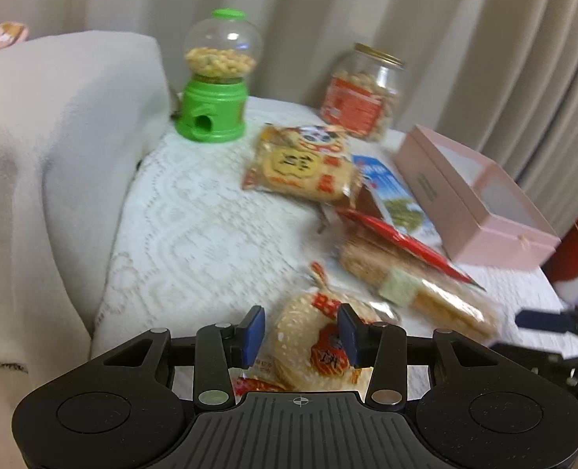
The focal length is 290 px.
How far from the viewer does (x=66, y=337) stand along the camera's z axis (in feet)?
0.358

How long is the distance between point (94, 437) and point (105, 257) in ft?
0.501

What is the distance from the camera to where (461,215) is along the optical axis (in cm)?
27.1

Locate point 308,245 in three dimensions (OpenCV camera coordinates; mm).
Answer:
(16, 9, 238)

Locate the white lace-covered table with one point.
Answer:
(189, 233)

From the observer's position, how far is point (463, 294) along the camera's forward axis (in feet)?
0.639

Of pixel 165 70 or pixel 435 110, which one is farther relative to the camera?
pixel 435 110

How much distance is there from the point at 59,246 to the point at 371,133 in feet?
1.414

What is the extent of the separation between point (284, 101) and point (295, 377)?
45.0 cm

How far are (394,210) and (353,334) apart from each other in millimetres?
204

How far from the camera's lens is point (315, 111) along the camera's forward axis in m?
0.471

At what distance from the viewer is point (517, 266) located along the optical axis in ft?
0.997

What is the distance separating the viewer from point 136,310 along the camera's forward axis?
0.159 m

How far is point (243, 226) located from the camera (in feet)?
0.772

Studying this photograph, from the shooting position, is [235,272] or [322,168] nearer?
[235,272]

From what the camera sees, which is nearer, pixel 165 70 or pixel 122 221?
pixel 122 221

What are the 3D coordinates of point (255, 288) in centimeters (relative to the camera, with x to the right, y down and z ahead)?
(-2.3, 3.6, 19.6)

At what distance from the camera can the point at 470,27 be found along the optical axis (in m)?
0.396
